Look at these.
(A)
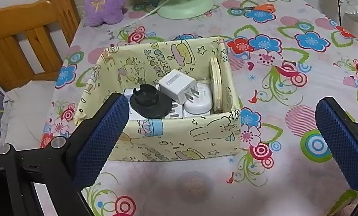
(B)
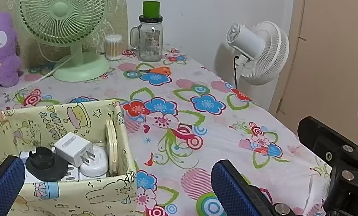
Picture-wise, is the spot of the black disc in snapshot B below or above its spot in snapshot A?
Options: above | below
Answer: below
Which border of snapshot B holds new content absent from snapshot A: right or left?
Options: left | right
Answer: right
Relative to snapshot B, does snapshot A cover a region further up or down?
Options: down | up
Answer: down
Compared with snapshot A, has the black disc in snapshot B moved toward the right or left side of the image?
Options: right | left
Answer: left
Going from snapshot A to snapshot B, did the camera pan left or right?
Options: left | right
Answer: right
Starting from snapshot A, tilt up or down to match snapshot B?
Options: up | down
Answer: up
